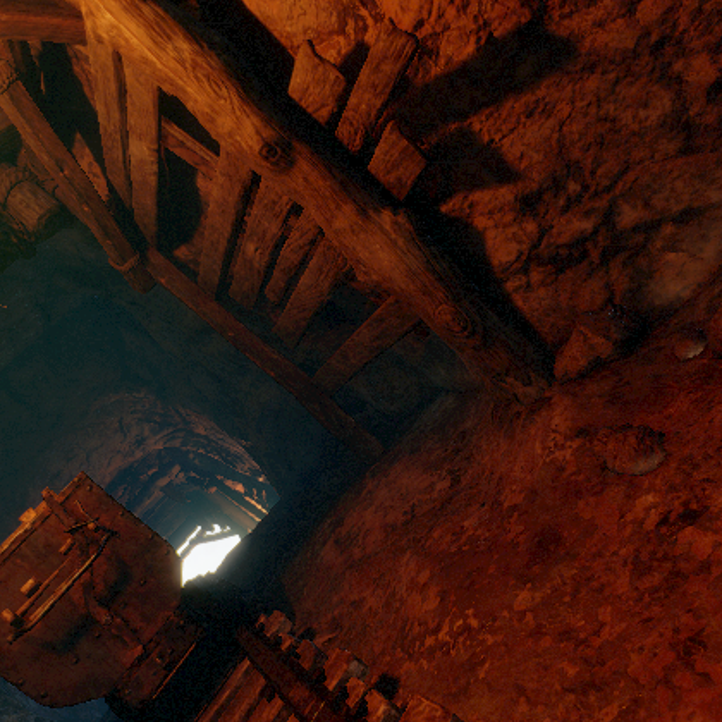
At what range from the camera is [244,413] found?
8.33 m

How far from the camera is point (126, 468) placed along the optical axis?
12497 mm

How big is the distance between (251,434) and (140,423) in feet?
14.4

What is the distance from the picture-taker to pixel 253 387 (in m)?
7.86

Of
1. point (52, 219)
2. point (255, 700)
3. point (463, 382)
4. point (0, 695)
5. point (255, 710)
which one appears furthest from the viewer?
point (0, 695)

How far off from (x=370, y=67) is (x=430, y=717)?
7.70ft

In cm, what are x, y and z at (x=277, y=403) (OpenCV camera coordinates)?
(-118, 62, 778)

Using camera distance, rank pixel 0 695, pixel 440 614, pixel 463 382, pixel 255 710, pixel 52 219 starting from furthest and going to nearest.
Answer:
pixel 0 695 → pixel 52 219 → pixel 463 382 → pixel 255 710 → pixel 440 614

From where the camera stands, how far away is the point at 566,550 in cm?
193

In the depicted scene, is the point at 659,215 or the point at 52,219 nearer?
the point at 659,215

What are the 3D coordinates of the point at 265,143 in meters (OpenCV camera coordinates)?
(-0.44, -0.98, 2.58)

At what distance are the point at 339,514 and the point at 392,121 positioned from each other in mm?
3058

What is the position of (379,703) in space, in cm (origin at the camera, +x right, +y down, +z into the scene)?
(6, 113, 173)

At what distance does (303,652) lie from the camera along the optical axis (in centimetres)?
253

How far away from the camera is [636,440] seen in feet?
6.21

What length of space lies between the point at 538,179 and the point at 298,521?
200 inches

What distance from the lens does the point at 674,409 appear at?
1966 mm

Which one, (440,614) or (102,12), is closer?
(440,614)

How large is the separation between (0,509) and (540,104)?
10.9 meters

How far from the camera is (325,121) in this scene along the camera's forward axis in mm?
2672

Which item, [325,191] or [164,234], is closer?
[325,191]

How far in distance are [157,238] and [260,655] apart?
358cm

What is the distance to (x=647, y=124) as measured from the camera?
234 cm
